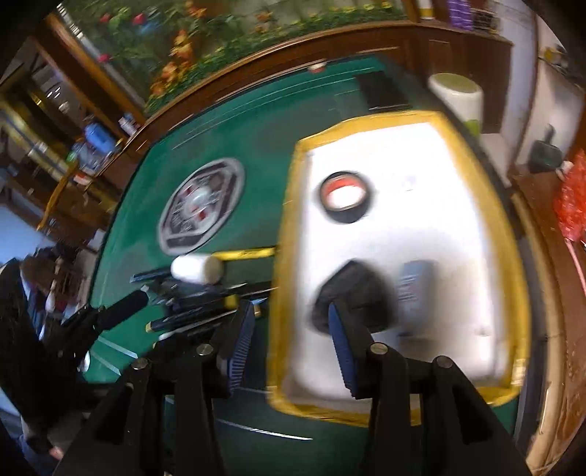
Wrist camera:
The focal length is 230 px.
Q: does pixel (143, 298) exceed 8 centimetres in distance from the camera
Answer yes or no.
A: Yes
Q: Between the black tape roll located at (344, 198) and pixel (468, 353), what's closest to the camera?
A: Pixel (468, 353)
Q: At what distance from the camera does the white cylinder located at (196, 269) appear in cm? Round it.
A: 24 centimetres
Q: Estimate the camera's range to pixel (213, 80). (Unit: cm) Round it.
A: 96 centimetres
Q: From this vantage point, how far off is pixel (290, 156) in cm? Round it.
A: 31 centimetres
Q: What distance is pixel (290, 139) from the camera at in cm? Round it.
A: 33 centimetres
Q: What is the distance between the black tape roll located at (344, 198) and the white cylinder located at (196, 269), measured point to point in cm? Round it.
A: 18 centimetres
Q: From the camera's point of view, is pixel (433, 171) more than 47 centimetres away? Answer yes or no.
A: No
